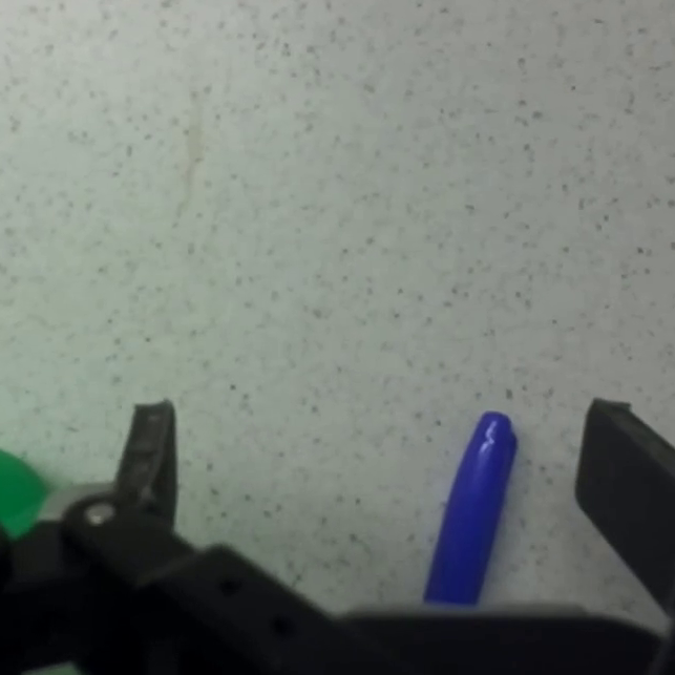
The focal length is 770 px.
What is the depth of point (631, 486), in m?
0.140
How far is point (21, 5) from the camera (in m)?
0.208
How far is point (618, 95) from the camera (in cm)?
19.8
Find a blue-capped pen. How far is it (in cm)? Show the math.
Location: (471, 513)
Edge pixels: (447, 503), (500, 516)
Size in the image = sqrt((500 - 447)^2 + (516 - 503)^2) = 55 px
True size ≈ 1.3 cm
Distance = focal length * true size / size in the image = 770 * 1.3 / 55 = 18.2 cm
